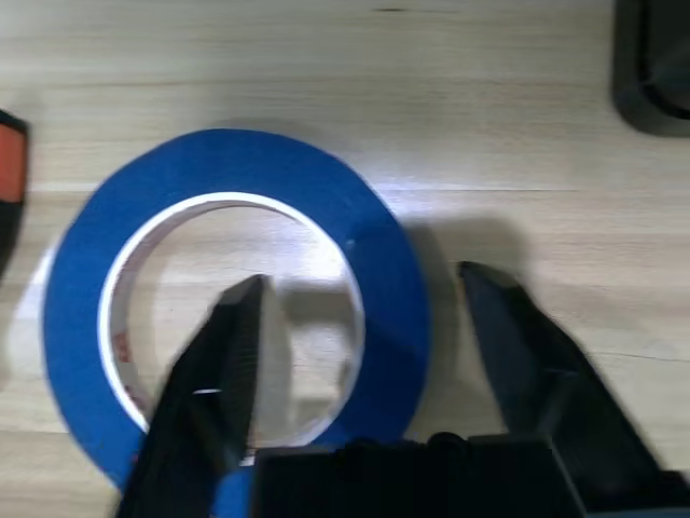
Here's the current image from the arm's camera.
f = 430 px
Pick the nearer of the point at (204, 391) and the point at (139, 409).
[A] the point at (204, 391) [B] the point at (139, 409)
-> [A]
How far is the point at (271, 371) away from the point at (139, 409)?
[A] 0.076 meters [B] 0.025 meters [C] 0.044 meters
-> [C]
Please report the distance between the lens and the point at (271, 371).
[A] 0.142 meters [B] 0.077 meters
-> [A]
Can you tell if the point at (223, 128) is more than 0.3 meters away from the camera?
[A] Yes [B] No
-> [B]
What's the spatial distance between the point at (415, 260) and the point at (223, 128)?
[A] 0.047 meters [B] 0.076 meters [C] 0.123 meters
-> [B]
From the camera's point of view, is the point at (456, 43) more than 0.2 meters away?
[A] No [B] Yes
-> [A]
How far is the point at (456, 43) from the point at (204, 391)?
[A] 0.025 meters [B] 0.044 meters [C] 0.128 meters [D] 0.075 meters
-> [C]
